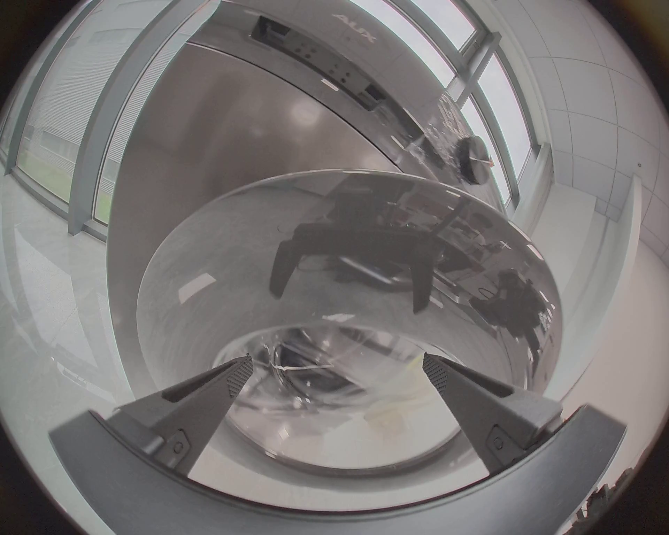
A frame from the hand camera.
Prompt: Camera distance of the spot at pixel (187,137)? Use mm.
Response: approximately 90mm

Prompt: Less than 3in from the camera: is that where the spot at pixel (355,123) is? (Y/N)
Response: N

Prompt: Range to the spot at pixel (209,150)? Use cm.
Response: approximately 10.1cm

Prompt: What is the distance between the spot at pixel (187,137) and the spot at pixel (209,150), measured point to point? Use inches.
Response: approximately 0.9in

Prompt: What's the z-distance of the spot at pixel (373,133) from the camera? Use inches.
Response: approximately 4.9in

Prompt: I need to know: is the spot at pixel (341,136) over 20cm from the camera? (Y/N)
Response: N

